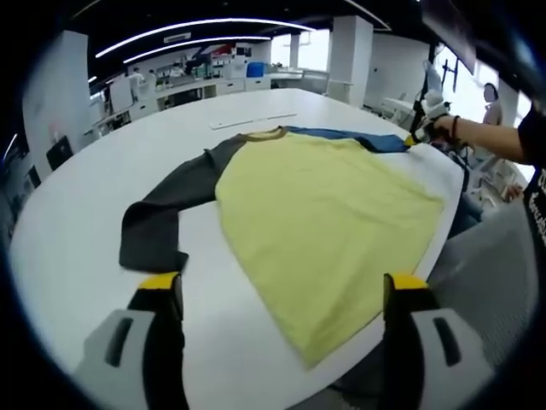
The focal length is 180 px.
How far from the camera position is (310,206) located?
0.833ft

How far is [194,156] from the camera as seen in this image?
1.173ft

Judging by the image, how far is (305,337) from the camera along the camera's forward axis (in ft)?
0.431

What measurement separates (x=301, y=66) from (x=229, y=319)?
642.8 centimetres

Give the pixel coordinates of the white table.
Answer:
(77, 222)

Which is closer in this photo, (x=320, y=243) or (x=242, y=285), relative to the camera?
(x=242, y=285)

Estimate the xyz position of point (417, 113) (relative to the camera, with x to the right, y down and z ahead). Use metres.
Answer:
(0.733, -0.481, 0.673)

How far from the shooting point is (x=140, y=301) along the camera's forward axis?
61 millimetres

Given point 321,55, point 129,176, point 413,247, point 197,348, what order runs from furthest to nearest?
point 321,55 → point 129,176 → point 413,247 → point 197,348

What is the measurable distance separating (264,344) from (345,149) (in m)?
0.399

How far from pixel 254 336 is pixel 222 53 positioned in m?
6.388

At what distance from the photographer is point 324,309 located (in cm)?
15.1

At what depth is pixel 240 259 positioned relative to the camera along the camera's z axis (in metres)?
0.193

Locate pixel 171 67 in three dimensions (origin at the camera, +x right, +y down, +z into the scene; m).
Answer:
(-3.068, -3.844, 3.338)

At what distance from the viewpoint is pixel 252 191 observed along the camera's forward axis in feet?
0.887

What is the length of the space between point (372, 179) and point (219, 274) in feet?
0.981

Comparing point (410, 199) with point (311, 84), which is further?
point (311, 84)

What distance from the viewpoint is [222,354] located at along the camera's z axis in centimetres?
11.6
